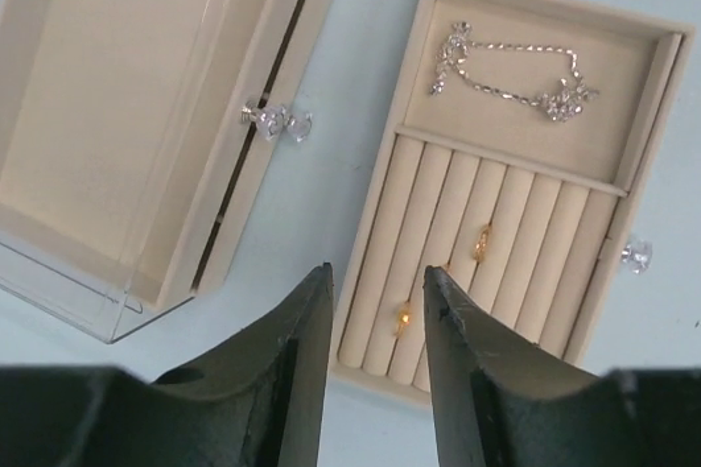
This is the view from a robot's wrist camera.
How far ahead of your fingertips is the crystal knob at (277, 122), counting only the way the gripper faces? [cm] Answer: 11.8
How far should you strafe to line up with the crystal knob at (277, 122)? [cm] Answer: 4.9 left
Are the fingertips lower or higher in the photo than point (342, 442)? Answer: higher
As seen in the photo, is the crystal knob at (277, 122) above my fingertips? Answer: yes
